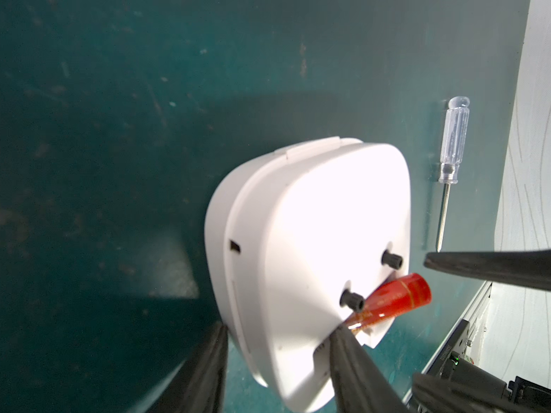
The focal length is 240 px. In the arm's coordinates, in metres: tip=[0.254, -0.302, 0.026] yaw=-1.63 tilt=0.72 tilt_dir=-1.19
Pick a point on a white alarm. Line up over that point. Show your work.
White alarm: pixel (310, 237)
Where the gripper would land: (280, 339)
Gap right in the picture ≈ 0.000 m
Gap up in the picture ≈ 0.043 m
Picture right, in the arm's axes = (cos(yaw), sin(yaw)) = (cos(-1.63), sin(-1.63)) = (-0.059, -0.998)
Picture up, in the arm's axes = (-sin(yaw), cos(yaw)) = (0.998, -0.059)
Move = gap right × picture right + gap up × picture up = 0.000 × (-0.059, -0.998) + 0.043 × (0.998, -0.059) = (0.043, -0.003) m
Goal = tip + move = (0.254, -0.302) + (0.043, -0.003) = (0.297, -0.305) m
Length of the move = √(0.043² + (-0.003)²) = 0.043 m
Already lined up (within 0.02 m)? 0.043 ≥ 0.02, so no
